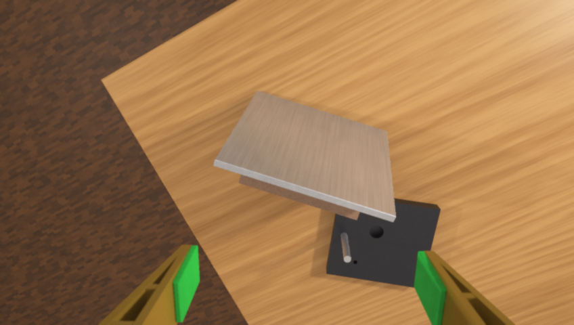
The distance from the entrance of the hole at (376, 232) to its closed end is 0.009 m.
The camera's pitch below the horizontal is 75 degrees.
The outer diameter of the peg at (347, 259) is 0.007 m.
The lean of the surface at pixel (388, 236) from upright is 90 degrees.
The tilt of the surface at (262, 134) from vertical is 18 degrees.
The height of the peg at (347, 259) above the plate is 0.055 m.
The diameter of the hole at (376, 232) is 0.016 m.
